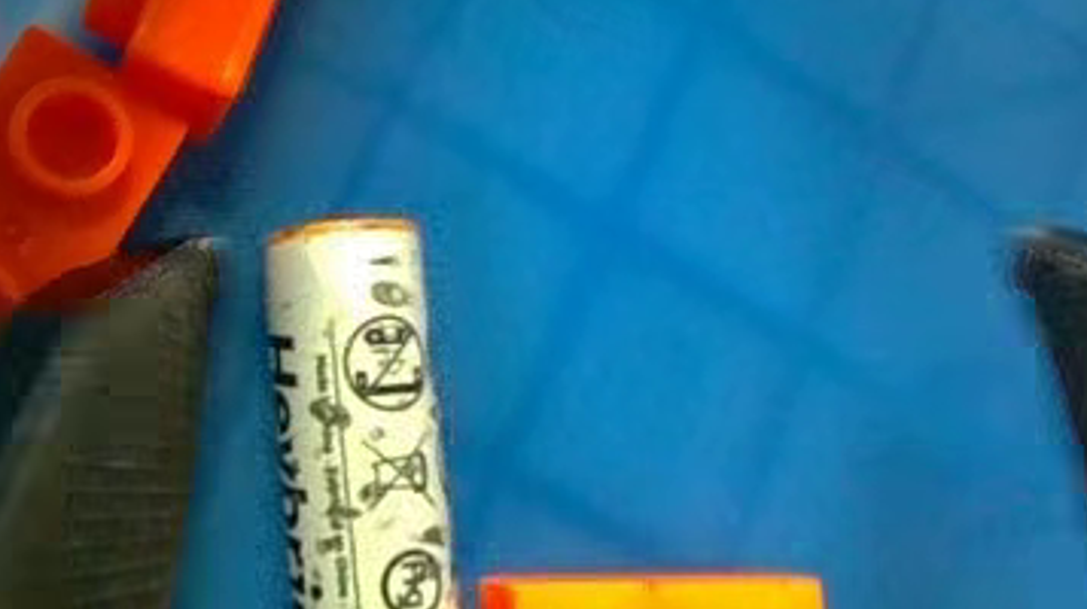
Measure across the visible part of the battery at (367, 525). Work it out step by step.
True size ≈ 1.3 cm
Edges: (284, 533), (448, 518)
Apparent size = √((448 - 284)² + (533 - 518)²) = 165 px
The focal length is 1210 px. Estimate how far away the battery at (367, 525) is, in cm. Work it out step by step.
Depth = focal length × true size / apparent size = 1210 × 1.3 / 165 = 9.5 cm
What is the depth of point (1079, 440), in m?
0.091
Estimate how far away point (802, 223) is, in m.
0.129
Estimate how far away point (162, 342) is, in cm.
8.2
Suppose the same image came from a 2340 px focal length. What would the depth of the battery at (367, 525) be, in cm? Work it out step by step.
Depth = focal length × true size / apparent size = 2340 × 1.3 / 165 = 18.4 cm
